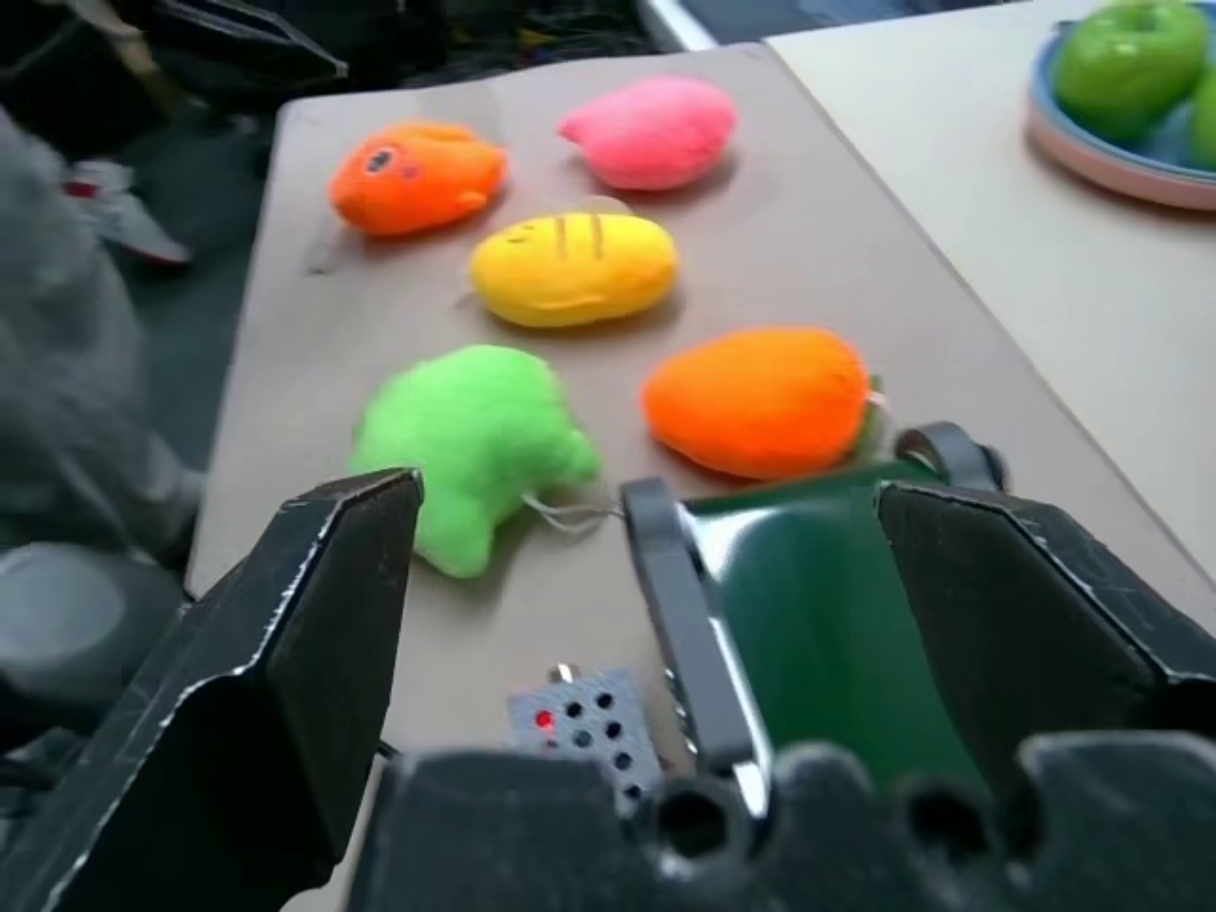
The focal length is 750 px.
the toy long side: 0.107 meters
